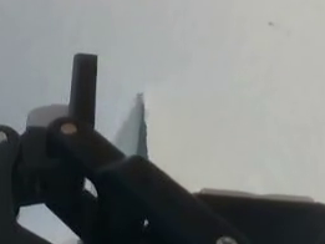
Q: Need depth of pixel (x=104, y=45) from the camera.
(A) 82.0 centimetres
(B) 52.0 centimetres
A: B
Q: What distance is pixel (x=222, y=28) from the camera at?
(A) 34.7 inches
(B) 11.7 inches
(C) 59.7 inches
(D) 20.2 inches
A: D
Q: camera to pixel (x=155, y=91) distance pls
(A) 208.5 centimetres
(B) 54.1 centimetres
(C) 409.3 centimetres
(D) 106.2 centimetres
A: B
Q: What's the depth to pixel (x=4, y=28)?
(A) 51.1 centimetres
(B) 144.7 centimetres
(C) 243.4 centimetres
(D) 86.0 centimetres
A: A
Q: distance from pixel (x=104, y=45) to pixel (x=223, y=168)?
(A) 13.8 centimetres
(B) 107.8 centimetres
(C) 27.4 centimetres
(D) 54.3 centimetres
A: A
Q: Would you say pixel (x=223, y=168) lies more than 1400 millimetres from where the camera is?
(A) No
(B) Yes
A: A
